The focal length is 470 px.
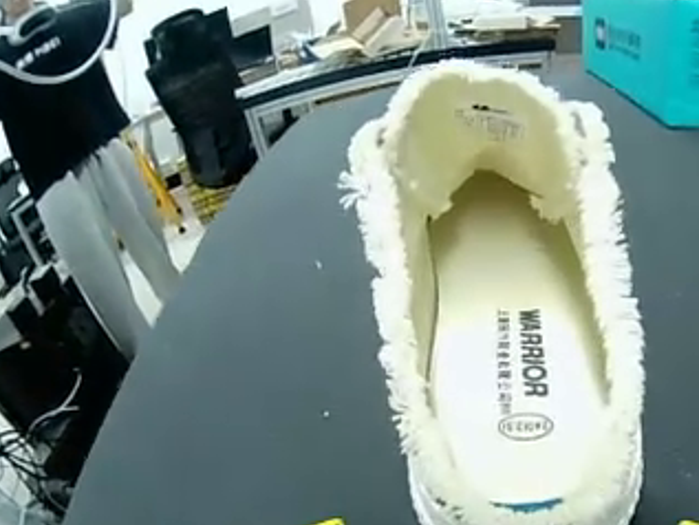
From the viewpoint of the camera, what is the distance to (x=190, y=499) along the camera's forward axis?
180mm

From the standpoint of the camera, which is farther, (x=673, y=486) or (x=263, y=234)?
(x=263, y=234)

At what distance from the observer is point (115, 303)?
1494mm

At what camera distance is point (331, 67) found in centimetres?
143.1

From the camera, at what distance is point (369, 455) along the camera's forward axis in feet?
0.564

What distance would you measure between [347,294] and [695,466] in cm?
19.8

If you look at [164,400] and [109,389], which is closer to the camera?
[164,400]

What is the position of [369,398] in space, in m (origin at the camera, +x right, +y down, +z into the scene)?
(0.008, 0.059, 0.197)

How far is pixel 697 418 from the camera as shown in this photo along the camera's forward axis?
13.4cm

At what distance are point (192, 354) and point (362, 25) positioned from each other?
1624 millimetres

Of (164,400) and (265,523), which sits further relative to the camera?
(164,400)

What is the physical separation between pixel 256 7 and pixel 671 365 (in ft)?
11.993

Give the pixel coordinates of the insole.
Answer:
(514, 340)

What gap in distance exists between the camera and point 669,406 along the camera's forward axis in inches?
5.64

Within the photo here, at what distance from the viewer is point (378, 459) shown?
16.9cm

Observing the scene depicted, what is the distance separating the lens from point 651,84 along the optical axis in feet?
1.334

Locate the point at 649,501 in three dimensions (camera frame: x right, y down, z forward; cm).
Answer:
(9.7, 8.0, 11.6)

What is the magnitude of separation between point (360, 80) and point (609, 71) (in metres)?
0.978
